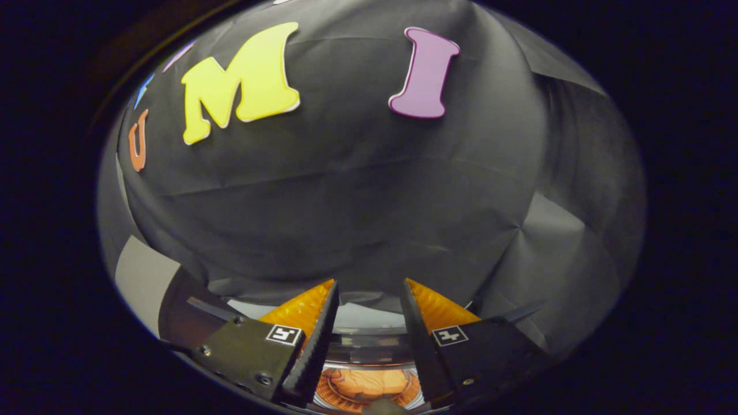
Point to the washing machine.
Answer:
(369, 353)

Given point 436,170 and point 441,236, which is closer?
point 436,170

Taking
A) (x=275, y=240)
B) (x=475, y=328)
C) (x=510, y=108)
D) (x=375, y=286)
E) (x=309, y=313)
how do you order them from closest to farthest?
1. (x=475, y=328)
2. (x=309, y=313)
3. (x=510, y=108)
4. (x=275, y=240)
5. (x=375, y=286)

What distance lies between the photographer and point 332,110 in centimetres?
29.7

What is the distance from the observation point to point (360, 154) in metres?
0.367

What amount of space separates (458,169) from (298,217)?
16.25 inches

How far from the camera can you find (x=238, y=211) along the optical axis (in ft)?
1.349

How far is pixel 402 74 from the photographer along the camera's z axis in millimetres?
256

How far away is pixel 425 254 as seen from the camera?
0.566 meters

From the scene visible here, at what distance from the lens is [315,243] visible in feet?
1.664

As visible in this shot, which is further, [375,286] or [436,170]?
[375,286]

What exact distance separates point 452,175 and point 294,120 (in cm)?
37.3

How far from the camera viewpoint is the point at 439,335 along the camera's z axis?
0.063m

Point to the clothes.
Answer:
[366,385]

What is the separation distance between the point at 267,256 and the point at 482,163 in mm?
704

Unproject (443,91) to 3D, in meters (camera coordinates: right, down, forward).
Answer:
(0.141, -0.278, 0.285)

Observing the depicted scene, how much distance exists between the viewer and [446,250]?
0.552m

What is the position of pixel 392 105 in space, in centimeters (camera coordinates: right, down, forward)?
(3.5, -22.8, 29.9)

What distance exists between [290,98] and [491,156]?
0.463 meters
